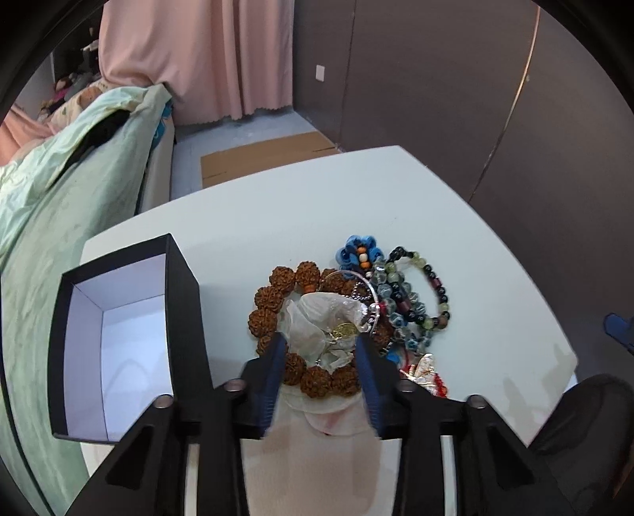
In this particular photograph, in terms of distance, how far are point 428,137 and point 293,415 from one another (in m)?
0.79

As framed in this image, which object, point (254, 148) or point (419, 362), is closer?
point (419, 362)

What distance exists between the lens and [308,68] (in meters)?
1.05

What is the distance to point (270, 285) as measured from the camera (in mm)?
179

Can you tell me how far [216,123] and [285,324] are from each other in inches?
70.27

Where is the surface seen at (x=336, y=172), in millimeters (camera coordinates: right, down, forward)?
(20, -119, 262)

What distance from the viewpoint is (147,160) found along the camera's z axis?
2.065 ft

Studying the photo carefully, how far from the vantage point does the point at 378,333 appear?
0.14 m

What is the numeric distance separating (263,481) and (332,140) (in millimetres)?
1373

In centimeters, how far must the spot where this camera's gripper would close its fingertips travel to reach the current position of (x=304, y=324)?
1.4

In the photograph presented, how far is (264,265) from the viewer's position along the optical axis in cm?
18.9

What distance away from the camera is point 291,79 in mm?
1211

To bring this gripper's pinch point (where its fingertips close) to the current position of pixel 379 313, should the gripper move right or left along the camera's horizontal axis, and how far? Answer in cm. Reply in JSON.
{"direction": "right", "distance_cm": 3.7}

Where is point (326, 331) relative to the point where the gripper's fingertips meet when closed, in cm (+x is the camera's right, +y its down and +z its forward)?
(0.5, -0.2, 1.1)

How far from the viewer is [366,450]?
0.12m

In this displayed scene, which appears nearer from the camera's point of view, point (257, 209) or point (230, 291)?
point (230, 291)

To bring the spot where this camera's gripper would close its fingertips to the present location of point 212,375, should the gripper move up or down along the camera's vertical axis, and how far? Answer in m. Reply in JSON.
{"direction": "down", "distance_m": 0.030}

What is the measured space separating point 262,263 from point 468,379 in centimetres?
18.1

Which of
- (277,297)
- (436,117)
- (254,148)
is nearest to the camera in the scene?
(277,297)

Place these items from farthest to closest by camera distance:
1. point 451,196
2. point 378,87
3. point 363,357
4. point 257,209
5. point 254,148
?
point 254,148
point 378,87
point 451,196
point 257,209
point 363,357

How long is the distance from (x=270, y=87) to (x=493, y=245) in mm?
1613

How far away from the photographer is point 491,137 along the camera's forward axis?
1.382 ft

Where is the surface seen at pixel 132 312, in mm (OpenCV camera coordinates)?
(-151, 30, 155)

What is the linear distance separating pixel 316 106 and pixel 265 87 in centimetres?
40.5

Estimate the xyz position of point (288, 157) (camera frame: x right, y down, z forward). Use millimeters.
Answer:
(-147, -574, 1087)

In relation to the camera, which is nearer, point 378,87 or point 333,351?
point 333,351

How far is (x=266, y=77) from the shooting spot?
1.13 metres
